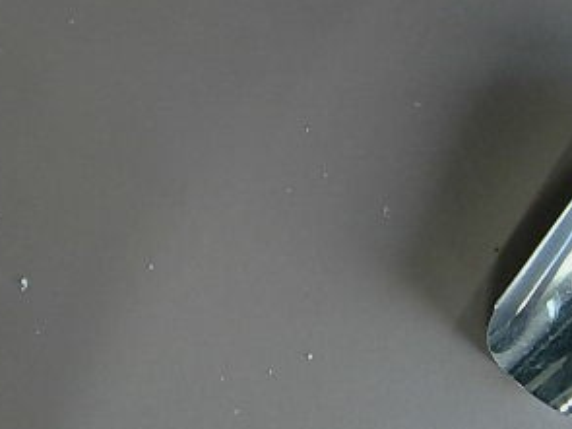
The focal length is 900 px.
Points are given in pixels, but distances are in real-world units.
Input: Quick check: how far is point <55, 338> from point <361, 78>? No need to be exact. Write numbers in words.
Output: Fifteen centimetres.
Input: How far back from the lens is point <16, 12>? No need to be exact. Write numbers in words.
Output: Thirty-three centimetres.
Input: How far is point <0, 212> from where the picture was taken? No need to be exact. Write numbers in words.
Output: Thirty-four centimetres.
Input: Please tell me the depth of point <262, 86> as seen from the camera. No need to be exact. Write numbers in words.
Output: Thirty-four centimetres.
